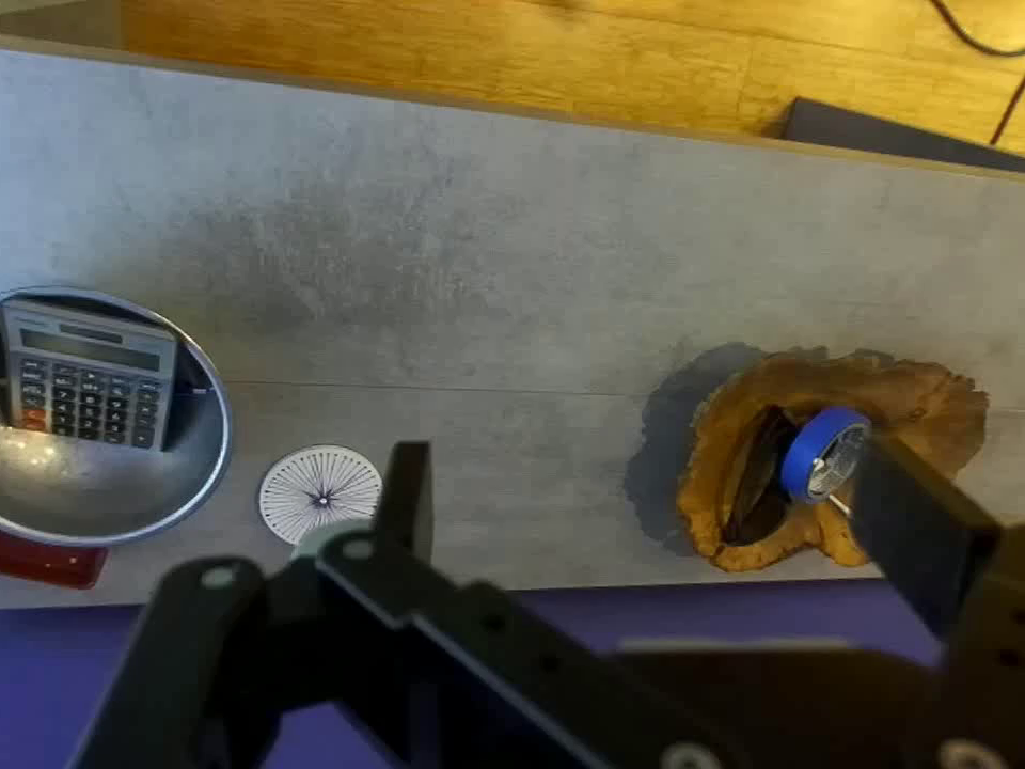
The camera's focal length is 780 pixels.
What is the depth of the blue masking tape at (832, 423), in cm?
69.7
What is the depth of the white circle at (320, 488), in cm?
66.0
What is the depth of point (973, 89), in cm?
156.7
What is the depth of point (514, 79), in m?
1.389
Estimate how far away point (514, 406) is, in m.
0.682
